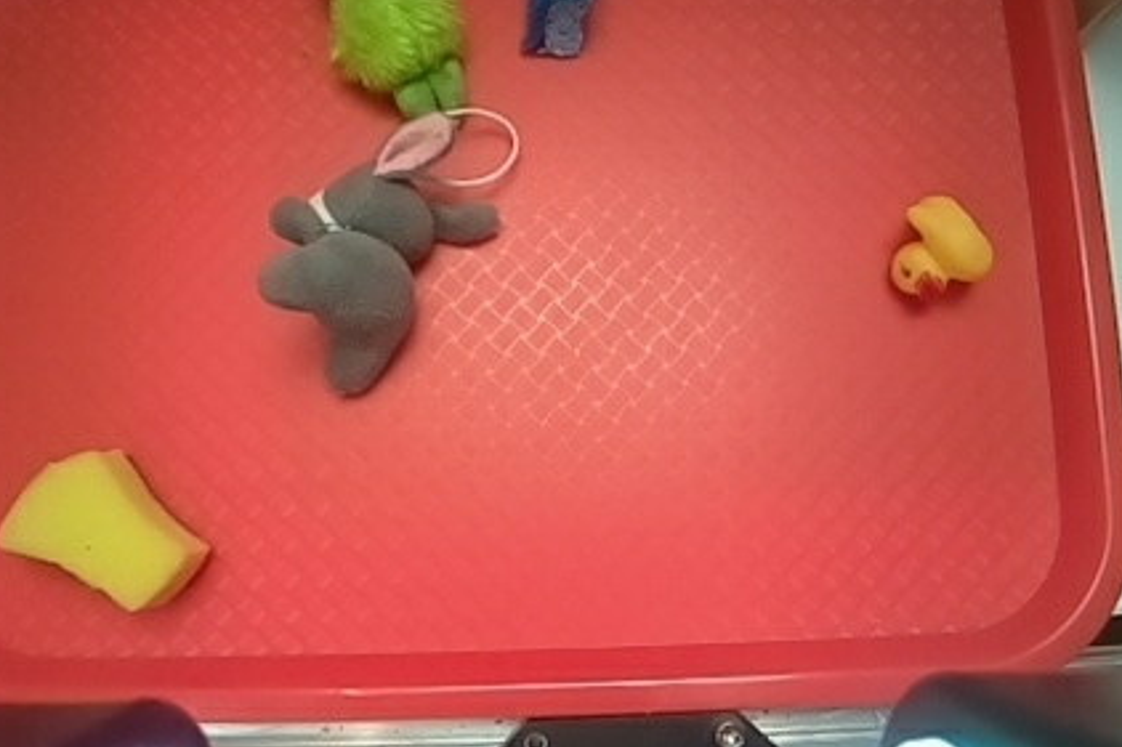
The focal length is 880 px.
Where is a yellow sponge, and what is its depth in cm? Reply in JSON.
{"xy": [102, 530], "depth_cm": 27.3}
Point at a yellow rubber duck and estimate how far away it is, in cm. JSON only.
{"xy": [937, 245], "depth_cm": 28.8}
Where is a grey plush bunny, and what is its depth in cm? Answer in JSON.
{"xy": [352, 269], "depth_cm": 26.5}
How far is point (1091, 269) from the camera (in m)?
0.284
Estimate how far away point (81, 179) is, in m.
0.310
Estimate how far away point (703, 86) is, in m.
0.308
